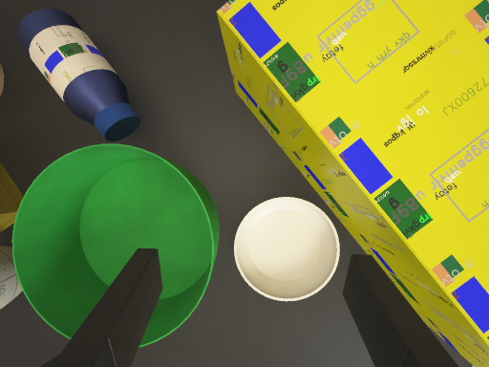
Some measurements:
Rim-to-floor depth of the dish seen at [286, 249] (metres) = 0.012 meters
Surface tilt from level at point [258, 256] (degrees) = 0°
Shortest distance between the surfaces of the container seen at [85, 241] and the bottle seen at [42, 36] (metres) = 0.013 meters
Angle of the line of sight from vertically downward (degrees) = 3°
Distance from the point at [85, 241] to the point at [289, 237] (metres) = 0.177 meters
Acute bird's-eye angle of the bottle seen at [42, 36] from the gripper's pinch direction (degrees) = 51°
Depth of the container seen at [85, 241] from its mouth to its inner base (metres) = 0.054 meters
